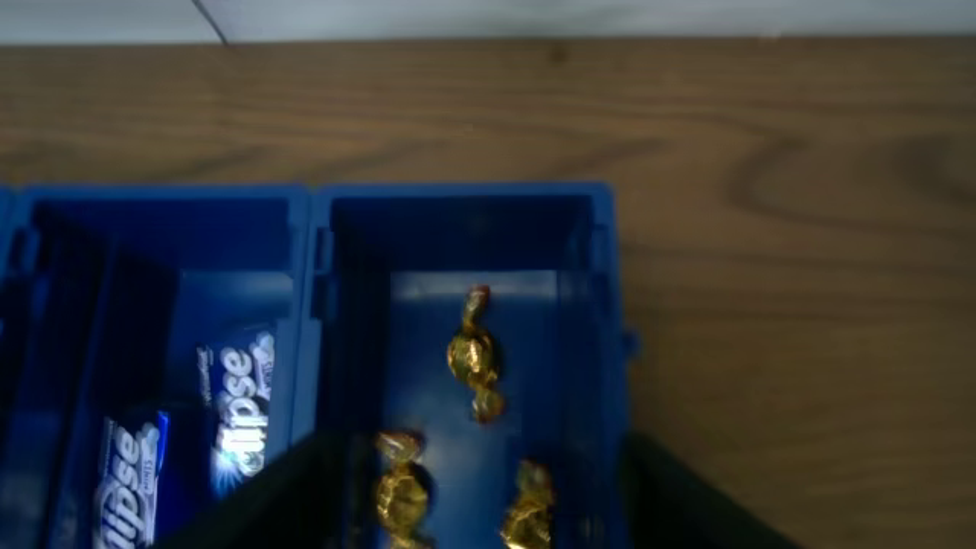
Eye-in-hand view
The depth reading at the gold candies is 22 cm.
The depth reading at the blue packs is 20 cm.
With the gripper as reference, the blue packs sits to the left.
